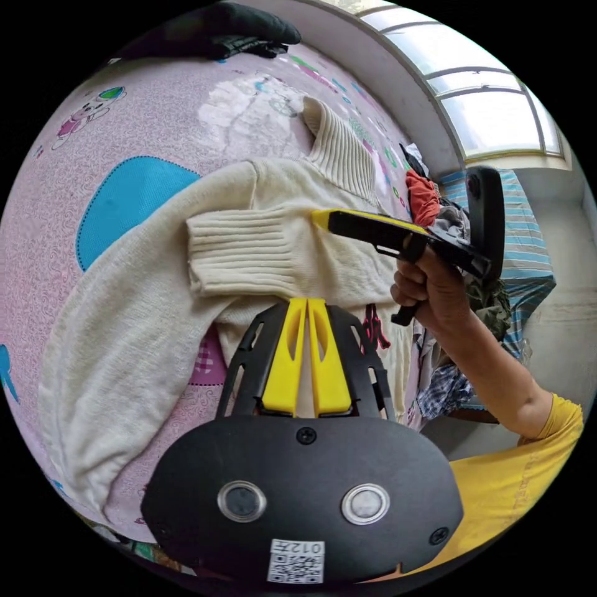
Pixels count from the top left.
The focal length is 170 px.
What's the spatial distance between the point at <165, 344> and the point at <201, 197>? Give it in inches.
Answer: Approx. 5.4 in.
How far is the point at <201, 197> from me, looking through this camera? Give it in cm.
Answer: Approx. 12.6 cm.
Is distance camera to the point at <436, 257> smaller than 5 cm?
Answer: No.
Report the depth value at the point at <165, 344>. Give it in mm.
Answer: Approx. 126 mm.
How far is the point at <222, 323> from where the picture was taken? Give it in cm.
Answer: Approx. 16.5 cm.
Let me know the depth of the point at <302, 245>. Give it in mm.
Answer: Approx. 218 mm.
